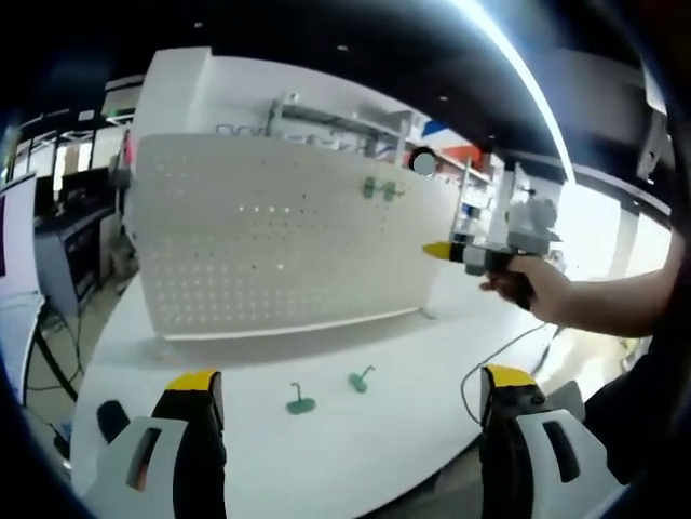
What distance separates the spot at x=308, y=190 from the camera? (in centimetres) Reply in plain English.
Somewhere near 37.3 cm.
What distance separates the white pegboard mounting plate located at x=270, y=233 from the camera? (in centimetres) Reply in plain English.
Somewhere near 37.0 cm.
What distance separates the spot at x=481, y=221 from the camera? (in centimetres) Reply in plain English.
Somewhere near 412.7 cm.
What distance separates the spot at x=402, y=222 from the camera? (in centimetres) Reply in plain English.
Somewhere near 50.1 cm.
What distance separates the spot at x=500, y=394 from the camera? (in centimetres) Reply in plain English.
Somewhere near 6.7 cm.
